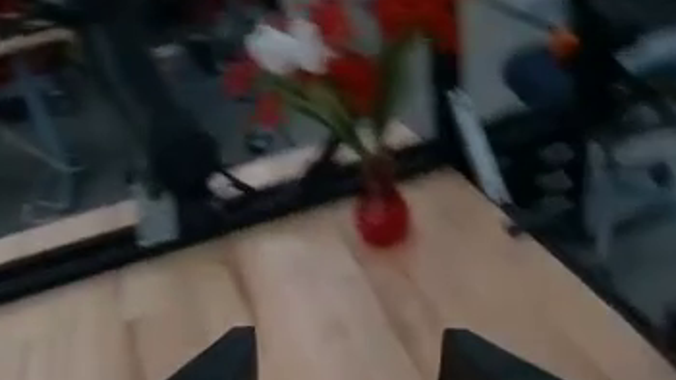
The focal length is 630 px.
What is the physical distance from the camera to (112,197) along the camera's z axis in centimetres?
275.7

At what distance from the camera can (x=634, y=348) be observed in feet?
1.839

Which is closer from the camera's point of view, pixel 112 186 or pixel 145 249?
pixel 145 249

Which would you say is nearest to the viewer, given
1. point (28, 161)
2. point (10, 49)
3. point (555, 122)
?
point (555, 122)

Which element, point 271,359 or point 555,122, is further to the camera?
point 555,122

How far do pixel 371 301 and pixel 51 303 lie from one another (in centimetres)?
40.5

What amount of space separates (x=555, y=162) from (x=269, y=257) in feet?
1.493

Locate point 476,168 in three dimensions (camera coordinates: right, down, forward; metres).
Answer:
(0.182, -0.026, 0.847)

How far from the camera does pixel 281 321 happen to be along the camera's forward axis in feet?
2.170

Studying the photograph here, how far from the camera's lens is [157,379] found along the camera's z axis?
0.612 metres

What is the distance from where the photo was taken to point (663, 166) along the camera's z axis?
227.2cm

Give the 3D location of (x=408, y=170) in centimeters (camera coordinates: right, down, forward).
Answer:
(9.8, -2.5, 89.1)

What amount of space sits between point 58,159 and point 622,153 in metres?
2.455

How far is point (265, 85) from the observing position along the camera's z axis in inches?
23.60

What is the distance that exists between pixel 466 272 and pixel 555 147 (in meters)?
0.335

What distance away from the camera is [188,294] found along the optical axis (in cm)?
72.8

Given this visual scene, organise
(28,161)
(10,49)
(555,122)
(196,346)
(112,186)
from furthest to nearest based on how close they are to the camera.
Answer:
1. (28,161)
2. (112,186)
3. (10,49)
4. (555,122)
5. (196,346)

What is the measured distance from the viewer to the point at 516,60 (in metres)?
2.053

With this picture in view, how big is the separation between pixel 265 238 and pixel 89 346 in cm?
25.3

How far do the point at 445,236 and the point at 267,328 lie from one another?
243mm

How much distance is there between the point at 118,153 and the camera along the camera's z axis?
10.352 ft

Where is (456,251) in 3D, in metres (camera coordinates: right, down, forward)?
(0.135, 0.072, 0.723)

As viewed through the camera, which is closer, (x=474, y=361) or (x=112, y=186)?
(x=474, y=361)
